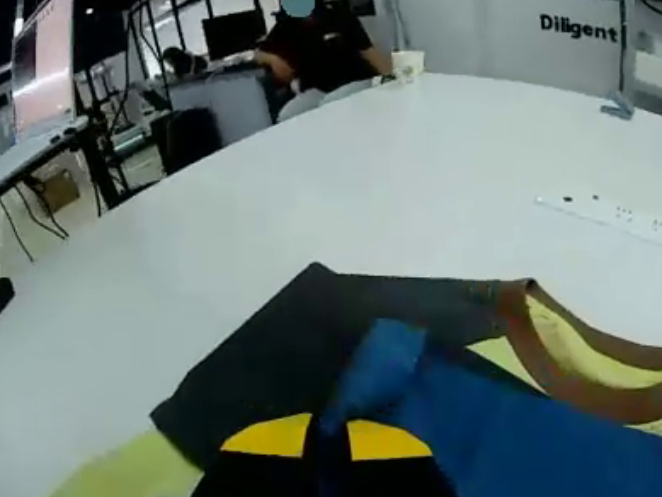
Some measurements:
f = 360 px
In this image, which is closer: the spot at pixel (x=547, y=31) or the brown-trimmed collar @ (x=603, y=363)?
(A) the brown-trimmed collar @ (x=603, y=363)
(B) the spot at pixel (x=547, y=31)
(A)
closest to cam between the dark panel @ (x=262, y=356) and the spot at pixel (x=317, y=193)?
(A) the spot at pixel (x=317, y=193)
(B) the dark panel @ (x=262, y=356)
(B)
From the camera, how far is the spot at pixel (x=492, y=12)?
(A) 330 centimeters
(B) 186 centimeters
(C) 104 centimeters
(B)
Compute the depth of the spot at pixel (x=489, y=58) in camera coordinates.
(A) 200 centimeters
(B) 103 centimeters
(A)
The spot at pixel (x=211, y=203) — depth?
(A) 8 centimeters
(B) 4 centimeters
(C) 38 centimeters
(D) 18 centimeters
(C)
